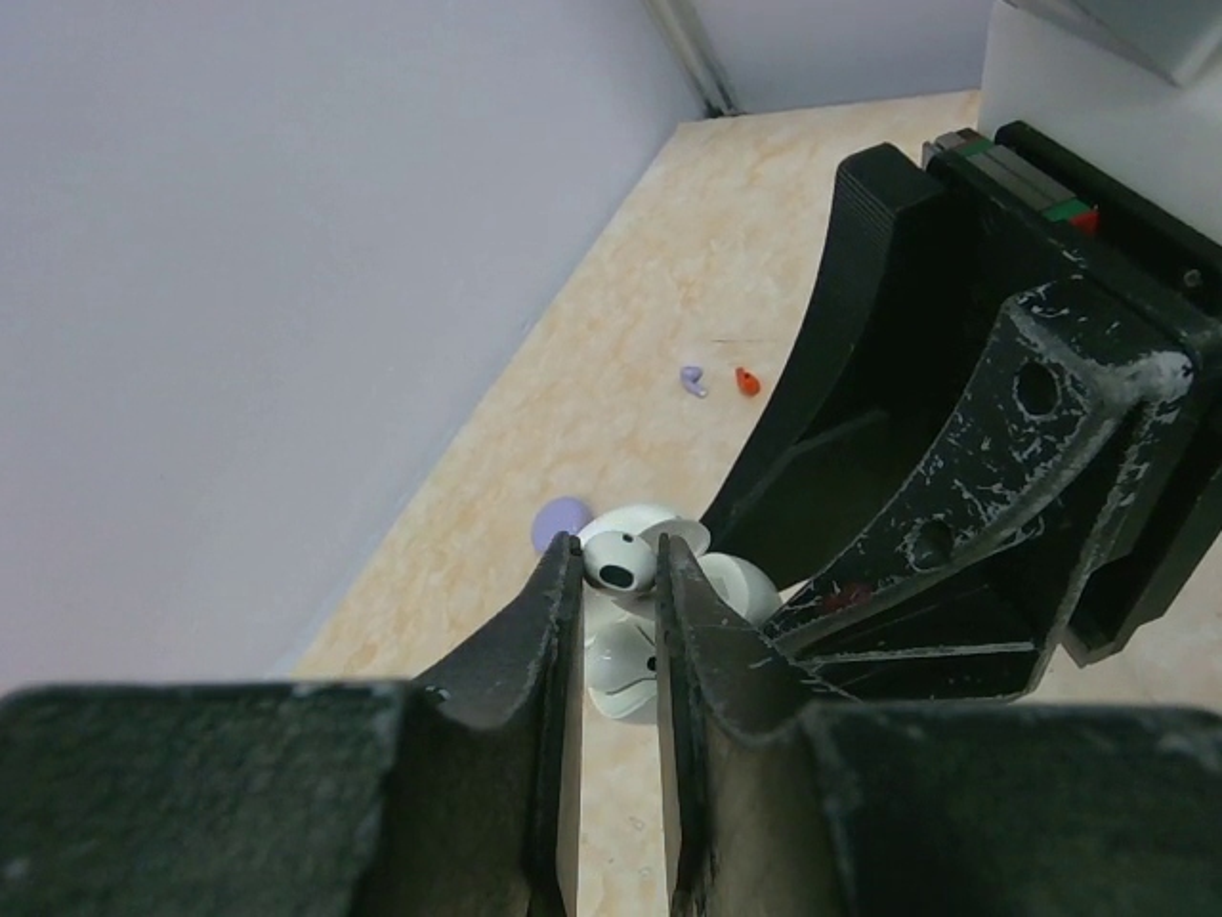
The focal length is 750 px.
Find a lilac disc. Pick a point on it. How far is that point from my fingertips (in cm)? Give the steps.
Where the fingertips would meet: at (625, 556), depth ≈ 14.9 cm
Lilac disc: at (562, 514), depth ≈ 56.1 cm
Forward = object depth − fingertip depth = 56.1 − 14.9 = 41.2 cm
Right of the fingertips ≈ -4.5 cm
Down from the fingertips ≈ 2.2 cm
Distance = √(forward² + right² + down²) = √(41.2² + (-4.5)² + 2.2²) = 41.5 cm
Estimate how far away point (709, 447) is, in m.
0.544
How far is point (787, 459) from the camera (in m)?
0.154
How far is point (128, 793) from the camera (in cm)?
3.1
